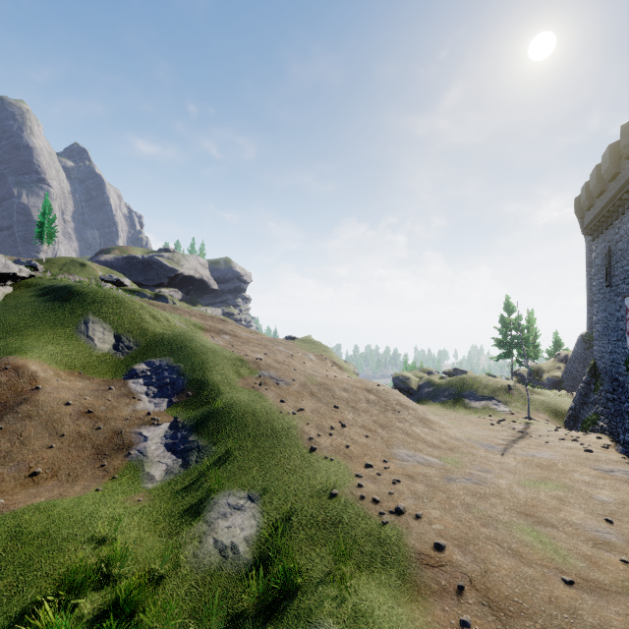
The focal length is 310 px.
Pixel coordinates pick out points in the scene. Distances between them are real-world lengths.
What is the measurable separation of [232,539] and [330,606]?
3.66 m

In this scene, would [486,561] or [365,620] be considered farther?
[486,561]

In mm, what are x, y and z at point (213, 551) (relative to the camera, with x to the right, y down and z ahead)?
(-2793, 6580, 8719)

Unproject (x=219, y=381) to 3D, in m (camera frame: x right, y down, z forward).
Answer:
(-5.56, 3.95, 18.45)

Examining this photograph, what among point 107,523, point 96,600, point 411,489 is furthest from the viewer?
point 411,489

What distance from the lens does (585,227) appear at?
2492 centimetres

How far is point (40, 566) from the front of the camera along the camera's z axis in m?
7.44

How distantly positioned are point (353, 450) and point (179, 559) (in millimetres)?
7553

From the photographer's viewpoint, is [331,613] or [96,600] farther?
[96,600]

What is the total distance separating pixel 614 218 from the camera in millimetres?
20031

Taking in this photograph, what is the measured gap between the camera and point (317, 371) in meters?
24.0

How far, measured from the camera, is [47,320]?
69.9 ft

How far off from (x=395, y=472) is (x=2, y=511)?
41.3 feet

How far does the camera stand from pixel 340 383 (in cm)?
2100

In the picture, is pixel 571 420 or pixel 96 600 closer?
pixel 96 600

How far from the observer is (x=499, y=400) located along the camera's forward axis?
2728 cm

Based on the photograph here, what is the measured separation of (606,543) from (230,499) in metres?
10.8

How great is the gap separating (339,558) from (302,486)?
10.3 feet

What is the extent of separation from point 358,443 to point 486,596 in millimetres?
7936

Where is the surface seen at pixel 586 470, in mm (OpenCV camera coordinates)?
(11294, 6474, 13070)

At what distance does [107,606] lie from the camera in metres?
6.93

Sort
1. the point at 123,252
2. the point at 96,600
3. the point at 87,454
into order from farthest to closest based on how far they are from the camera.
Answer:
the point at 123,252, the point at 87,454, the point at 96,600

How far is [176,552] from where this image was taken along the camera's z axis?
8.65 meters
